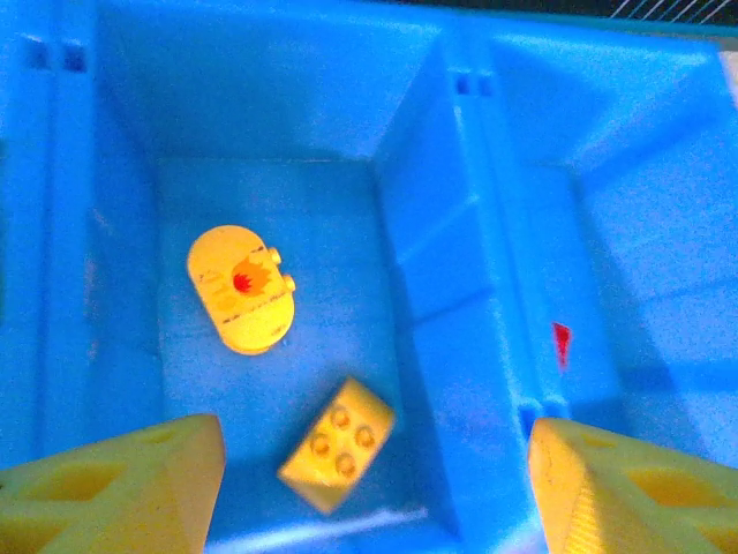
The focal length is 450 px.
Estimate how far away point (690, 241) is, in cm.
25.2
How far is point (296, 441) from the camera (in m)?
0.234
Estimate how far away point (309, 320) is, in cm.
25.2
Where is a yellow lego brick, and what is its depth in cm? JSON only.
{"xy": [337, 444], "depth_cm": 21.8}
